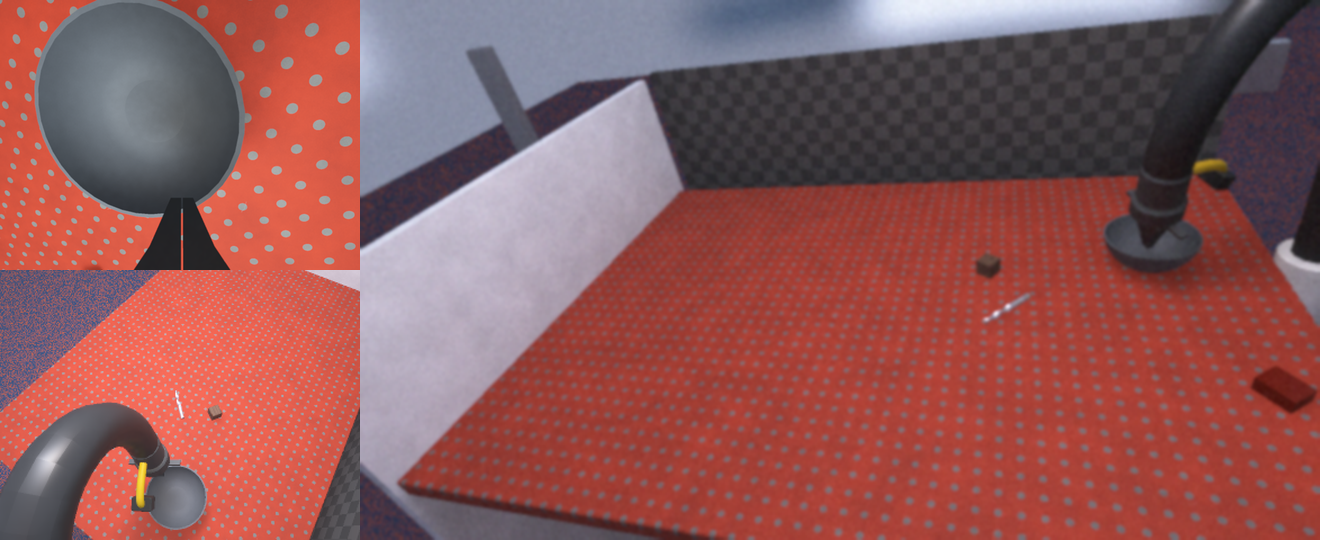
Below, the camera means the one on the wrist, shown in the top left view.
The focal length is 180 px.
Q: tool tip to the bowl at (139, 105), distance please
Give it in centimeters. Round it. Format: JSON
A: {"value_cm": 9}
